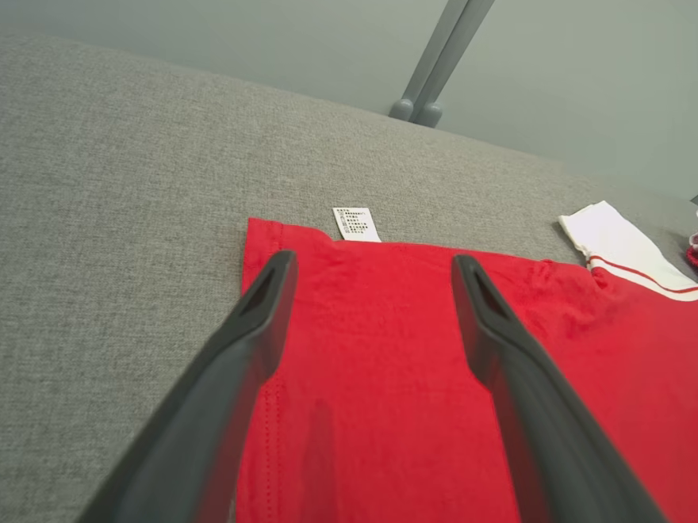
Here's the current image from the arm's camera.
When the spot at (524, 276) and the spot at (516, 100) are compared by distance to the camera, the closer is the spot at (524, 276).
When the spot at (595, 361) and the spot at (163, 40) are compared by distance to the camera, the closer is the spot at (595, 361).
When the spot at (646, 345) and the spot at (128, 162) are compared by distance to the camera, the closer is the spot at (128, 162).
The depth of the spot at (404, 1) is 0.512 m.
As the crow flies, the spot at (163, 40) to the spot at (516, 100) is 0.574 m.
